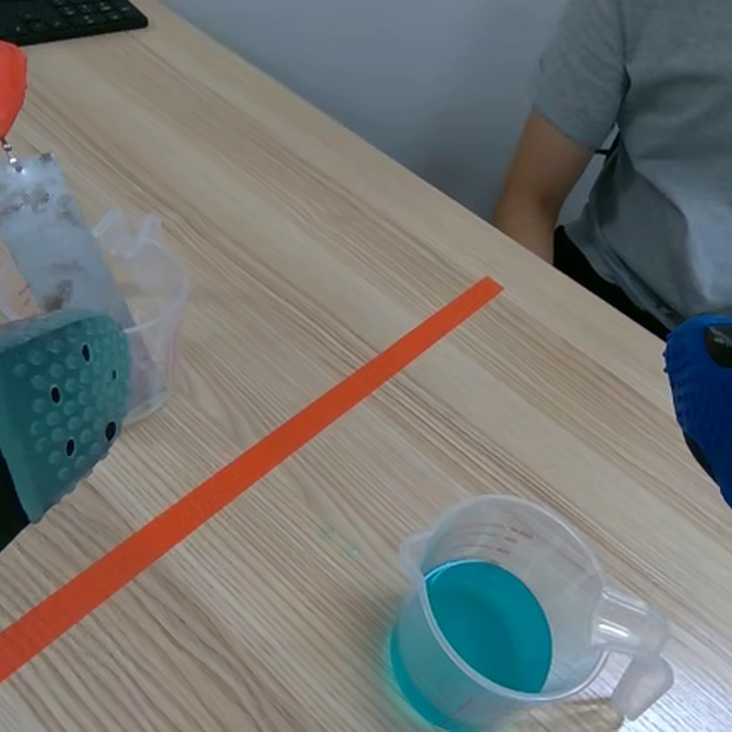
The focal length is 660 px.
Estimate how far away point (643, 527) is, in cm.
43.4
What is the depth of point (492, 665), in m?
0.322
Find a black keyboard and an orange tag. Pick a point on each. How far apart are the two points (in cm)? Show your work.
Black keyboard: at (31, 7), depth ≈ 65.8 cm
Orange tag: at (4, 59), depth ≈ 33.9 cm
Difference in the image plane ≈ 26.8 cm
Depth difference = 65.8 − 33.9 = 31.9 cm
Total distance = √(difference in the image plane² + depth difference²) = √(26.8² + 31.9²) = 41.7 cm
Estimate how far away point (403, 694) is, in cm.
32.9
